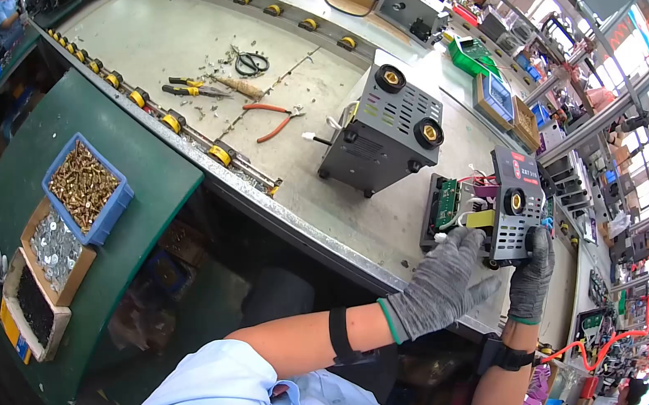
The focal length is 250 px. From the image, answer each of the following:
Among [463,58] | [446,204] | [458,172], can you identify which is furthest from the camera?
[463,58]

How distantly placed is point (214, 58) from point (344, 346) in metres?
0.754

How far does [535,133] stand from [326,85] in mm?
839

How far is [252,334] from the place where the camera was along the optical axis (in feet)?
0.912

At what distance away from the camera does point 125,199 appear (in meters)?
0.325

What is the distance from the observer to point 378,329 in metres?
0.273

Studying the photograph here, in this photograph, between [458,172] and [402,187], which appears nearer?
[402,187]

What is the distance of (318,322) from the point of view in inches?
11.39

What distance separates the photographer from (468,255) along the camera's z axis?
0.269 m

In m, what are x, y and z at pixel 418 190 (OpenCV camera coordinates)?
(0.200, -0.024, 0.513)

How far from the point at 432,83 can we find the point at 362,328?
2.462 feet

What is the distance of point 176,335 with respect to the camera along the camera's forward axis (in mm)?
855

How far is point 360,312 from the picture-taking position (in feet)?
0.971

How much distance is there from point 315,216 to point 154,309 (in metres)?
0.859

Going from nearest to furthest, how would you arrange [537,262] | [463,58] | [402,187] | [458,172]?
1. [537,262]
2. [402,187]
3. [458,172]
4. [463,58]

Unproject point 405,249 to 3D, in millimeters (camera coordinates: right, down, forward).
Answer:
(154, 91, 462)

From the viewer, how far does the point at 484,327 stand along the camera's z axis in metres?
0.437

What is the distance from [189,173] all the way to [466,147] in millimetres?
682

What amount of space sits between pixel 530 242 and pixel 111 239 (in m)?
0.676

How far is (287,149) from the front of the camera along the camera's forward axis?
0.556m

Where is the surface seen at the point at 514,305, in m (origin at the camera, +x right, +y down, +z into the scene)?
(0.303, 0.168, 0.296)
